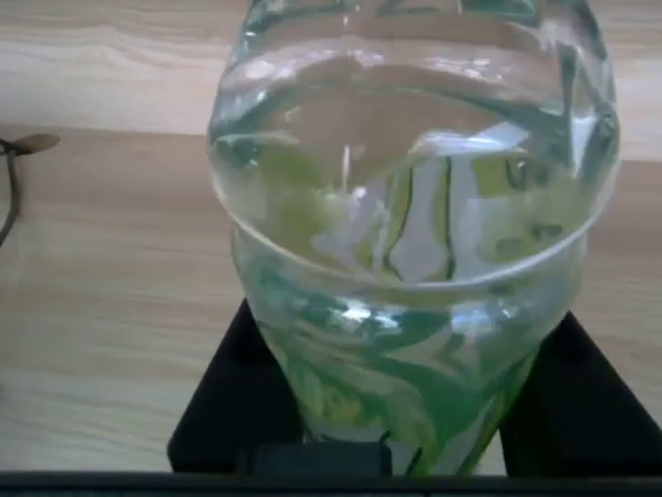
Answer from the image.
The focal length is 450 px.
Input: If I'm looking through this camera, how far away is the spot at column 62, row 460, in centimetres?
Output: In camera coordinates, the spot at column 62, row 460 has a depth of 20.4 centimetres.
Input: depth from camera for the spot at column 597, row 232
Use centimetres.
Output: From the lens, the spot at column 597, row 232 is about 29.8 centimetres away.
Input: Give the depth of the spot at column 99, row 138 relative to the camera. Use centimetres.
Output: The spot at column 99, row 138 lies at roughly 46.2 centimetres from the camera.
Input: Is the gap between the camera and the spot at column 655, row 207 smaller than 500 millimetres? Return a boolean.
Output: true
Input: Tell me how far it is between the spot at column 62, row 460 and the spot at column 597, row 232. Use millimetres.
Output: The spot at column 597, row 232 lies at a distance from the spot at column 62, row 460 of about 330 millimetres.
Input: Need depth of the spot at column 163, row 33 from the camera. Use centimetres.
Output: The depth of the spot at column 163, row 33 is 39.8 centimetres.
